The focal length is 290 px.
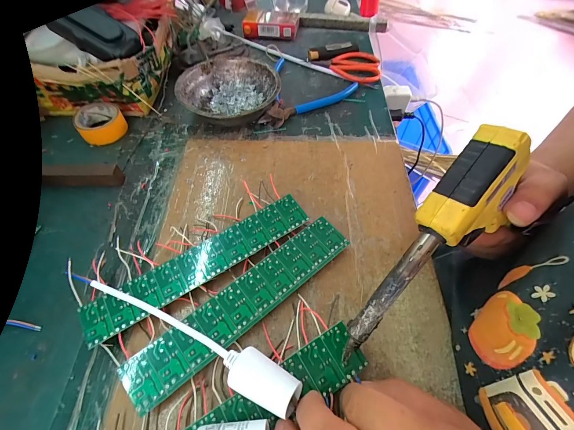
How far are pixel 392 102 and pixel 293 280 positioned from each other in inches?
15.72

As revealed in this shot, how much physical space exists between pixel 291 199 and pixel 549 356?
0.685 ft

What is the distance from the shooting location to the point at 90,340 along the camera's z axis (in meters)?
0.22

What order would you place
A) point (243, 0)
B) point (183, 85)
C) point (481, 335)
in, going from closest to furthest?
1. point (481, 335)
2. point (183, 85)
3. point (243, 0)

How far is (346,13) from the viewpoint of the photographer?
53.5 cm

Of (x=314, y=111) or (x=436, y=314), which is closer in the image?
(x=436, y=314)

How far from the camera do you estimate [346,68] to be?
0.43 m

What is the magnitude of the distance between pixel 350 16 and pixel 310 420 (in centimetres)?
60.6

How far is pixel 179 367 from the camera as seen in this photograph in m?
0.21

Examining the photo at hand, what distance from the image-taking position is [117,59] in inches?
13.04

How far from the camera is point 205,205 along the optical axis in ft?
1.00

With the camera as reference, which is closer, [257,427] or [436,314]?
[257,427]

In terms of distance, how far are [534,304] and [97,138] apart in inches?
17.57

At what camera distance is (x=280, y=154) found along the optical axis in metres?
0.34

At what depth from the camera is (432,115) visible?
113.0 centimetres

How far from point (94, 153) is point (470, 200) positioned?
394 mm

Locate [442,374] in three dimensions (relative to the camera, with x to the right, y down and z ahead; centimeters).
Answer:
(11.8, 12.0, 21.9)

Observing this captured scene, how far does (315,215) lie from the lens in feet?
0.97

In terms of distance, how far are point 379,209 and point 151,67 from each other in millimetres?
331

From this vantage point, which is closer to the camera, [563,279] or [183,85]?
[563,279]

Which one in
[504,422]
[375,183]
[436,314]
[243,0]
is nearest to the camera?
[504,422]

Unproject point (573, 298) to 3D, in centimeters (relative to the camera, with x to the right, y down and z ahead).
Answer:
(16.5, 4.8, 16.7)

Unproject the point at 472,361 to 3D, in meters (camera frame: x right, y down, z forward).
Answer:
(0.127, 0.100, 0.198)
